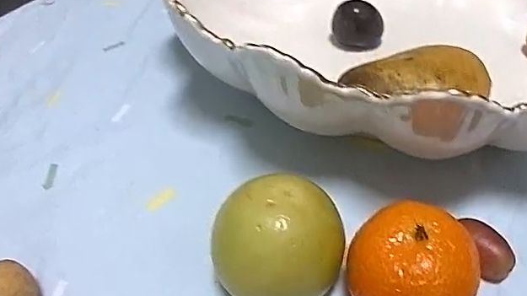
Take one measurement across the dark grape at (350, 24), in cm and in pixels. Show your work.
True size ≈ 2.8 cm
Edges: (331, 24), (383, 24)
Apparent size = 383 - 331 = 52 px
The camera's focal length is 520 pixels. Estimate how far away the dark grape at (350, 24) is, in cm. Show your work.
Distance = focal length × true size / apparent size = 520 × 2.8 / 52 = 28.0 cm
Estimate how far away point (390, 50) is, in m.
0.28
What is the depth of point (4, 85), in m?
0.27
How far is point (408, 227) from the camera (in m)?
0.17
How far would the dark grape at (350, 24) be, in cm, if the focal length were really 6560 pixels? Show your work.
Distance = focal length × true size / apparent size = 6560 × 2.8 / 52 = 353.2 cm
